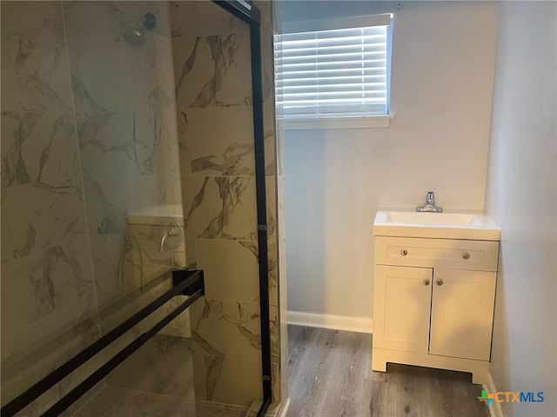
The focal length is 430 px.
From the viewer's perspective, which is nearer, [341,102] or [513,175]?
[513,175]

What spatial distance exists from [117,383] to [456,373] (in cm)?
170

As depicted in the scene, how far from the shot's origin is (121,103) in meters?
1.81

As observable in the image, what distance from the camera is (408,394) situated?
2.12 metres

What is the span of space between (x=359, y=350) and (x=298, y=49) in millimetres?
1826

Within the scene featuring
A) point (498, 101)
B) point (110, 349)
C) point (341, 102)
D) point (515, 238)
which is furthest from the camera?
point (341, 102)

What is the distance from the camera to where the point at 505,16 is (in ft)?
6.78

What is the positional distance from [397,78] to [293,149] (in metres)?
0.73

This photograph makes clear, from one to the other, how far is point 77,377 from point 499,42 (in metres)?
2.39

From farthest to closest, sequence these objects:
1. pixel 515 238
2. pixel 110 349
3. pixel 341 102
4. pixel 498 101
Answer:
1. pixel 341 102
2. pixel 498 101
3. pixel 515 238
4. pixel 110 349

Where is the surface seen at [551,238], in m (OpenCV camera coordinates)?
(0.84, 0.09, 1.32)

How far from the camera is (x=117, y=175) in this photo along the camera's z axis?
1860 mm

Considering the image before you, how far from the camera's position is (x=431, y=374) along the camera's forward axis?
2.29 meters

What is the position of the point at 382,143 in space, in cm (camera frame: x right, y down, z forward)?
(61, -38, 251)

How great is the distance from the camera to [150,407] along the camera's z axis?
1942 millimetres

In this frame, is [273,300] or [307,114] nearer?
[273,300]

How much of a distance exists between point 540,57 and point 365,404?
165cm

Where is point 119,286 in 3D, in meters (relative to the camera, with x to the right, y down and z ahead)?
(-0.68, 0.33, 1.84)

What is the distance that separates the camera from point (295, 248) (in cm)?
281

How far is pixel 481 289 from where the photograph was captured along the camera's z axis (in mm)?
2070

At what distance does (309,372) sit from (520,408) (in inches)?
41.9

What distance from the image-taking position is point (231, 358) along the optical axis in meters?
2.03

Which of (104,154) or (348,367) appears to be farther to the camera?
(348,367)
